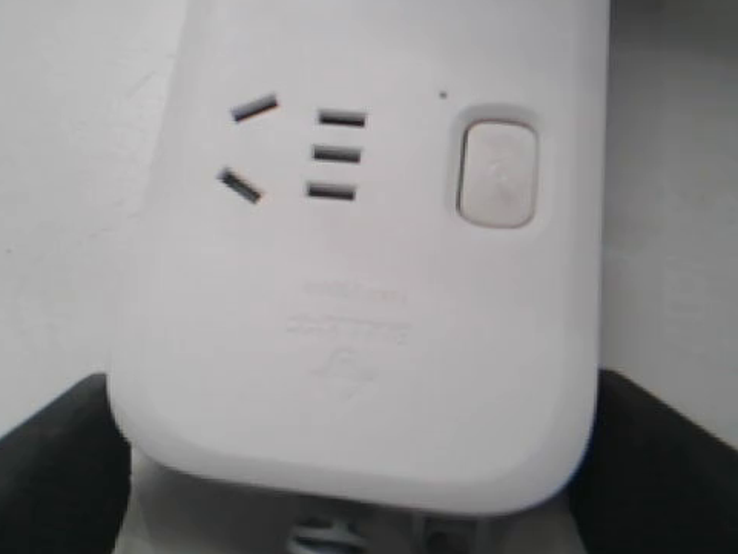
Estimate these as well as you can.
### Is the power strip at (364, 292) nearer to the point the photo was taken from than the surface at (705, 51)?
yes

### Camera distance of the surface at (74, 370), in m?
0.14 m

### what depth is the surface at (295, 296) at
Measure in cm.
10 cm

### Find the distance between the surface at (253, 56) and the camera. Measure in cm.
12 cm

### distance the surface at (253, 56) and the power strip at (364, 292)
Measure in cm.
4 cm

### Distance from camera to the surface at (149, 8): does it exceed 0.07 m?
yes

